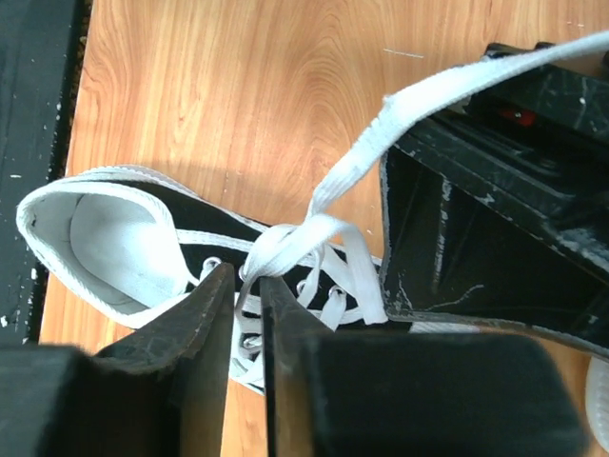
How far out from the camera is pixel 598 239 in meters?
0.081

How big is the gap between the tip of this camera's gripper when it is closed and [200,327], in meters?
0.059

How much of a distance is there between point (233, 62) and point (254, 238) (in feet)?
0.429

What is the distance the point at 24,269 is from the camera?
0.271 m

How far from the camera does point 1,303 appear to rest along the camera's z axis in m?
0.272

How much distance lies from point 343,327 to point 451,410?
15.9 cm

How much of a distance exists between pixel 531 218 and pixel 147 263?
0.633 ft

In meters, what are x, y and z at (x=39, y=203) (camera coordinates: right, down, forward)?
(-0.124, -0.012, 0.178)

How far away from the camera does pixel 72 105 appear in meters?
0.271

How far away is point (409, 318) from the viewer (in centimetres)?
15.4

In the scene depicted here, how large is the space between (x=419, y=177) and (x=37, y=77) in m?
0.282

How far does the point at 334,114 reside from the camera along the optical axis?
248 millimetres

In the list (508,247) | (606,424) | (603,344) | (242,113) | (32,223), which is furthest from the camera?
(242,113)

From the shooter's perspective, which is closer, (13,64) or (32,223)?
(32,223)

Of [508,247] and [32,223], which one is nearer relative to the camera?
[508,247]

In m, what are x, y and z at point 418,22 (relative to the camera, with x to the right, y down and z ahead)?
(0.065, -0.120, 0.243)

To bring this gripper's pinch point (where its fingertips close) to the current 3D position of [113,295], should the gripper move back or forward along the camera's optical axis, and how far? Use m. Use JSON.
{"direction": "forward", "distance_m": 0.055}

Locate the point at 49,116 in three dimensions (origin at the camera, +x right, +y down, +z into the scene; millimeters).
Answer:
(-181, -79, 269)

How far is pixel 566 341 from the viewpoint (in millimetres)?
93

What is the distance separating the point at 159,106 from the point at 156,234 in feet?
0.308

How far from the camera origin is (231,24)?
0.839ft

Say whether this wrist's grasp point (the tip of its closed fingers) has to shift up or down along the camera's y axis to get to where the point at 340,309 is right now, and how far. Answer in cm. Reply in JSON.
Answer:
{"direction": "down", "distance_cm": 2.1}

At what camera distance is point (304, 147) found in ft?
0.819

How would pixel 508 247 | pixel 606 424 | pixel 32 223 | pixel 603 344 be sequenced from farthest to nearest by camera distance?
pixel 606 424 → pixel 32 223 → pixel 508 247 → pixel 603 344

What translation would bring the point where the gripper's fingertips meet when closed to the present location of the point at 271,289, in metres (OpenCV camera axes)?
(0.012, 0.001, -0.030)

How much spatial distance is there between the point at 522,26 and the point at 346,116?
0.106 m

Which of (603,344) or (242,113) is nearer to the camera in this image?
(603,344)
